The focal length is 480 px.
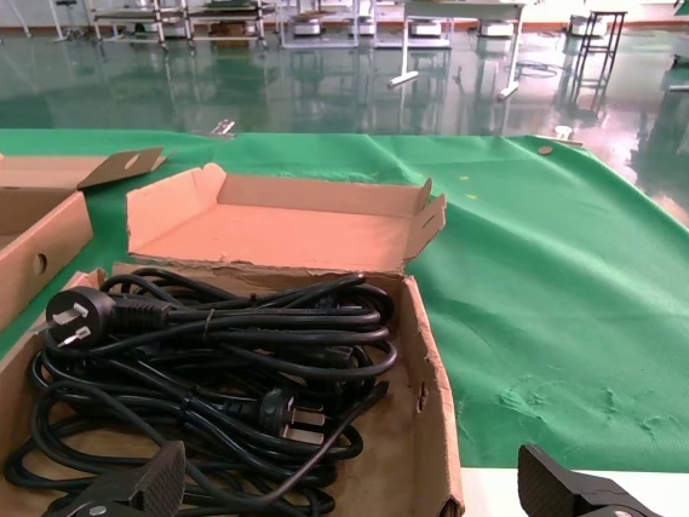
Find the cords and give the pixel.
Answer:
[227, 356]

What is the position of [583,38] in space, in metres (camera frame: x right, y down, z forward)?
(2.077, -1.922, 4.141)

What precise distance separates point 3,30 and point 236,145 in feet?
20.552

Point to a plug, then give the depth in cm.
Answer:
(74, 314), 26.3 cm

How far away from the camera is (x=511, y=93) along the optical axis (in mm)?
3322

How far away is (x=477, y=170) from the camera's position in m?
0.619

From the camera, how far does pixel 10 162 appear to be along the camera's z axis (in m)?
0.648

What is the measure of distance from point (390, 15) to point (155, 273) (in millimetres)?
5078

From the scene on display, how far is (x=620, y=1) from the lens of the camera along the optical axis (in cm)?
407.4

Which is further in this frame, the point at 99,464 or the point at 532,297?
the point at 532,297

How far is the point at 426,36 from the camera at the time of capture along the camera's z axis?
14.616 ft

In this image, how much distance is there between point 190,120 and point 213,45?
2355 mm

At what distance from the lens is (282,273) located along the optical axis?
0.364 m

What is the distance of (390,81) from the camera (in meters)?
3.612

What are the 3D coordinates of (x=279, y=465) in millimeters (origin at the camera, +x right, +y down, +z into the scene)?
(-34, 108, 244)

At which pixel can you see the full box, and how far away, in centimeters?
[425, 429], 25.4 centimeters

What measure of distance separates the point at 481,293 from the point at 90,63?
5102 mm

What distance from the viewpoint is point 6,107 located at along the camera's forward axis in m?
3.317

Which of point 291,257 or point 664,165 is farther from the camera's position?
point 664,165

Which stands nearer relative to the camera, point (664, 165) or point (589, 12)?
point (664, 165)
